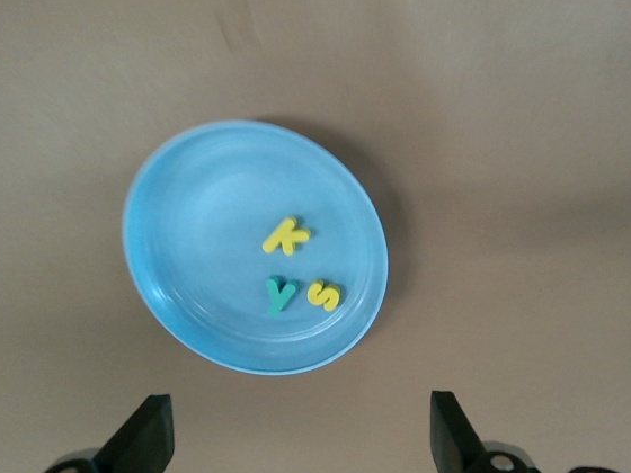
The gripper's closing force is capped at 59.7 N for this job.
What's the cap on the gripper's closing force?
59.7 N
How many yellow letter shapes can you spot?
There are two yellow letter shapes.
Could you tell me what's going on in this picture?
A round blue plate sits on a plain tan surface, with a few small colorful letter shapes resting on it. Two dark gripper fingers poke in from the bottom edge of the view.
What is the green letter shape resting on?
The blue plate
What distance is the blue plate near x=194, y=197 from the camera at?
about 32.6 centimeters
